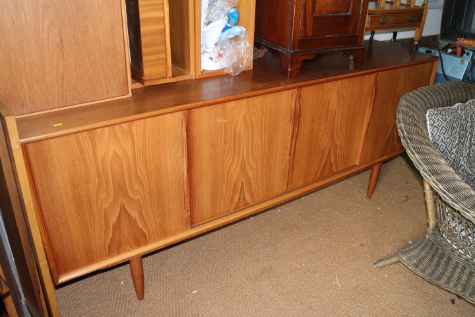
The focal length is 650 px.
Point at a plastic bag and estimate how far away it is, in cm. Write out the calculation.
Position in the image: (235, 53)
Endpoints: (233, 75), (242, 28)
Apparent span = √((242 − 233)² + (75 − 28)²) = 48 px
Physical span ≈ 19.4 cm
Distance from the camera = focal length × physical span / apparent span = 650 × 19.4 / 48 = 262.7 cm
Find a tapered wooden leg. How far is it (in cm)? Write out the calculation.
Position in the image: (137, 275)
Endpoints: (135, 257), (140, 298)
Apparent span = √((140 − 135)² + (298 − 257)²) = 41 px
Physical span ≈ 16.5 cm
Distance from the camera = focal length × physical span / apparent span = 650 × 16.5 / 41 = 261.6 cm
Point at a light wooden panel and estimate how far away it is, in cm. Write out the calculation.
Position in the image: (110, 190)
Endpoints: (41, 230), (185, 145)
Apparent span = √((185 − 41)² + (230 − 145)²) = 167 px
Physical span ≈ 58.1 cm
Distance from the camera = focal length × physical span / apparent span = 650 × 58.1 / 167 = 226.1 cm
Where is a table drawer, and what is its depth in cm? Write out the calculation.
Position in the image: (394, 19)
Endpoints: (368, 21), (421, 16)
Apparent span = √((421 − 368)² + (21 − 16)²) = 53 px
Physical span ≈ 24.8 cm
Distance from the camera = focal length × physical span / apparent span = 650 × 24.8 / 53 = 304.2 cm
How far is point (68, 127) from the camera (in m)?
2.109
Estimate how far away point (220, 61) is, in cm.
258.6
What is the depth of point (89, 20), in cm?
215.3
